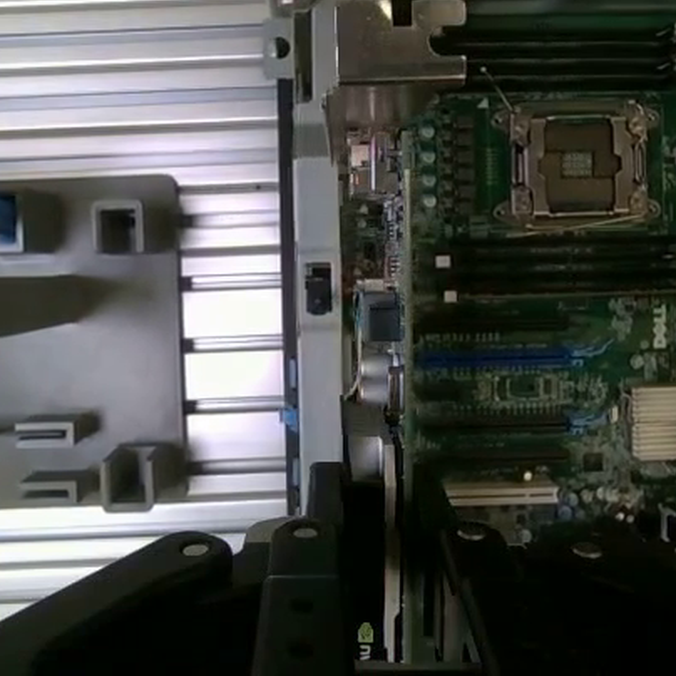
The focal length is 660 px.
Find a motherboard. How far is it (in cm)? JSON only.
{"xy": [578, 240], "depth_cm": 39.8}
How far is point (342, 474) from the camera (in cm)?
15.0
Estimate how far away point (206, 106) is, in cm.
41.9
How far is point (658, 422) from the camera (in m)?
0.397
